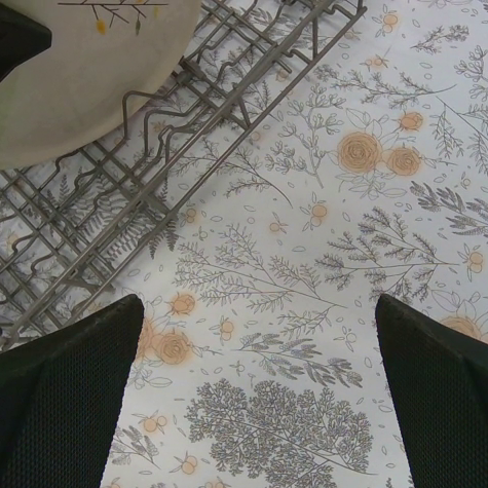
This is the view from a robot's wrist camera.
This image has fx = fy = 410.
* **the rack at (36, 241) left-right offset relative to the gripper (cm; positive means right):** -21.4
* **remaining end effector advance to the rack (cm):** 17.0
